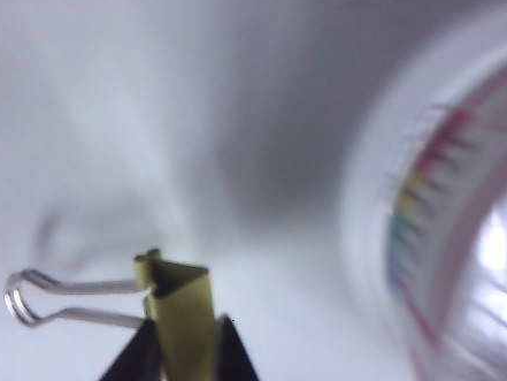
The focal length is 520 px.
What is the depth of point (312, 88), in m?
0.113
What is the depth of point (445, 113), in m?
0.114
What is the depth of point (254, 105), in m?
0.114
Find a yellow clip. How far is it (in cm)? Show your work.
Pixel: (179, 307)
Opposite edges: (158, 328), (213, 312)
Span in pixels = √((213 − 158)² + (328 − 312)²) = 57 px
True span ≈ 1.0 cm
Distance from the camera = focal length × true span ÷ span in pixels = 520 × 1.0 ÷ 57 = 9.1 cm
